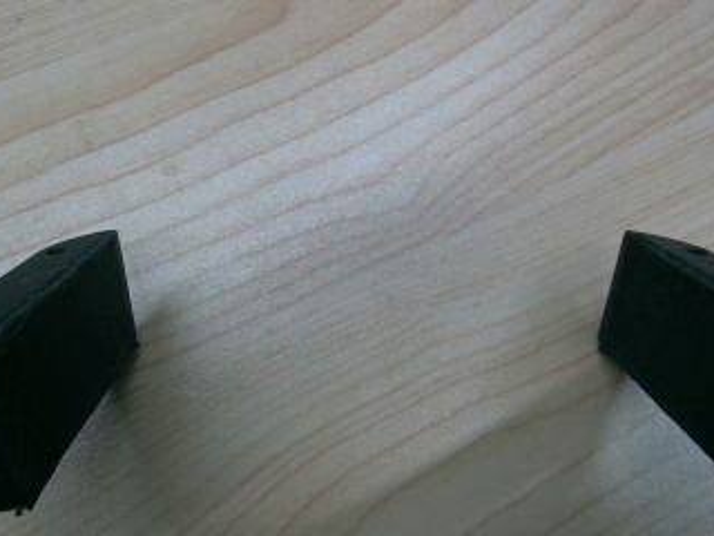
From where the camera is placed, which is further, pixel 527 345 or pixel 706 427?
pixel 527 345

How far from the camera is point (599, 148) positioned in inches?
4.63

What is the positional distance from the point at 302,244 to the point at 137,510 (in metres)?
0.060

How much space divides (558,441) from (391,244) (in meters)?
0.051

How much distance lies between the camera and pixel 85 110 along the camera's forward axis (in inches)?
4.47

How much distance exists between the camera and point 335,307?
0.331ft

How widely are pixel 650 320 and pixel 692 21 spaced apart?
10.4 centimetres

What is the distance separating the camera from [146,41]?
12.2cm

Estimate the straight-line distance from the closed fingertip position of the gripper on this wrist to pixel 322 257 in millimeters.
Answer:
9

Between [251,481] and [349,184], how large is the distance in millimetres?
65

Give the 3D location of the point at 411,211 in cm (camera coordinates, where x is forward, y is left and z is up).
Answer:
(10.9, -1.2, 1.3)

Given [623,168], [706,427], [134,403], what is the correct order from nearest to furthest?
[706,427]
[134,403]
[623,168]

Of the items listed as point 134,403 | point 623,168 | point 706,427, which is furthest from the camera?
point 623,168

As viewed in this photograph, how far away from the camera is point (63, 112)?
0.113m

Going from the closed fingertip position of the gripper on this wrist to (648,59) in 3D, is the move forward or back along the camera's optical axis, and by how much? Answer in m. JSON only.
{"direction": "forward", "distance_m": 0.020}

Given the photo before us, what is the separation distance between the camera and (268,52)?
4.82 inches

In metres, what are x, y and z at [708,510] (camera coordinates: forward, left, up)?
(0.091, -0.065, -0.045)

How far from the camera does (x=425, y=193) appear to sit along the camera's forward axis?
0.111 metres

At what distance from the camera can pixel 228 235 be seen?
0.105 meters

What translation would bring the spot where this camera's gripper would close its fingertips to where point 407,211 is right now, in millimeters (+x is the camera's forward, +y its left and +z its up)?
(1, -10, 8)

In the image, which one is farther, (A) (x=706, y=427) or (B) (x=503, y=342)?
(B) (x=503, y=342)

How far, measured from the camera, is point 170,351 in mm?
96

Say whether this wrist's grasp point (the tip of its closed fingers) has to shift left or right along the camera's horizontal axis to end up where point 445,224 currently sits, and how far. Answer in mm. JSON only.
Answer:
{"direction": "right", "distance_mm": 19}

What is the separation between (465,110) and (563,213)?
3.4 centimetres

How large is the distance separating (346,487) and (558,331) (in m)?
0.053

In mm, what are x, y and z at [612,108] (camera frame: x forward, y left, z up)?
(122, -63, 40)
